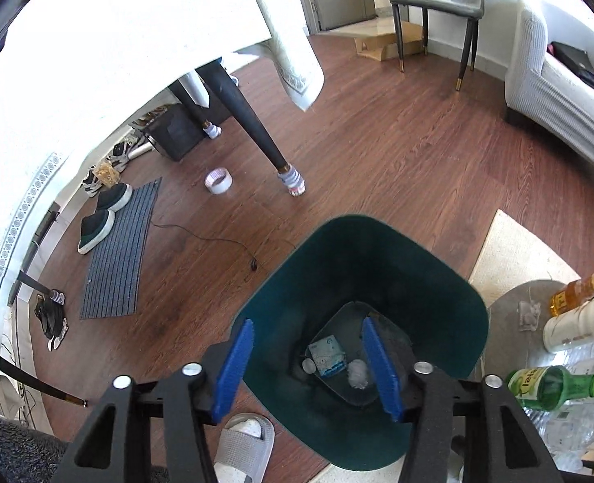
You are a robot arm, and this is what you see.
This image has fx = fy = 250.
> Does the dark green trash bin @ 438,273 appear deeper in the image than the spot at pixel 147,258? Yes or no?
No
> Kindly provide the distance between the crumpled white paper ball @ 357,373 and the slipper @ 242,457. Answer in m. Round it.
0.28 metres
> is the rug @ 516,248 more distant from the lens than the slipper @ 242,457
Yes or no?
Yes
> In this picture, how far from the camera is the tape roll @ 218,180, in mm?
760 millimetres
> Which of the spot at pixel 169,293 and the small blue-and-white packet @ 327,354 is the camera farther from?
The spot at pixel 169,293
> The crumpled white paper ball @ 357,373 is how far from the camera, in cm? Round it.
42 centimetres
